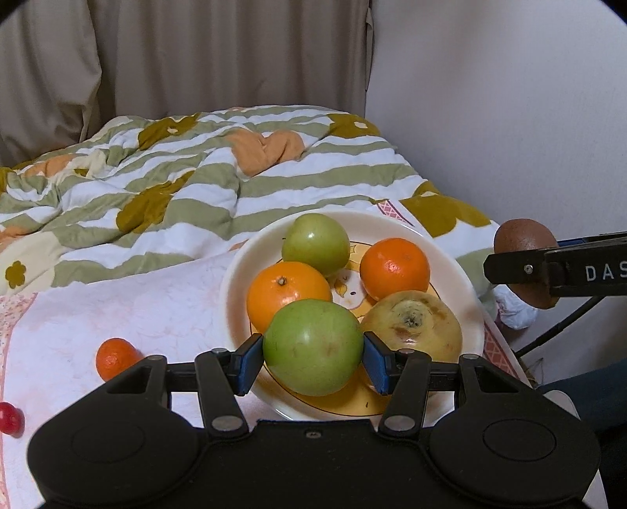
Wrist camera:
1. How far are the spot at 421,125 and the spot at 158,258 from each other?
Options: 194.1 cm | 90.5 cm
90.5 cm
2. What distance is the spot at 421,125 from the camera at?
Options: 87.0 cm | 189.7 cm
87.0 cm
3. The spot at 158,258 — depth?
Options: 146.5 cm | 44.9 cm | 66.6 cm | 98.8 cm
44.9 cm
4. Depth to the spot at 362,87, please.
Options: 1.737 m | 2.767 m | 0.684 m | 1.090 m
1.090 m
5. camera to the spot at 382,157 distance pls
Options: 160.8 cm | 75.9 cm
75.9 cm
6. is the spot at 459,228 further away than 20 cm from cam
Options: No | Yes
Yes
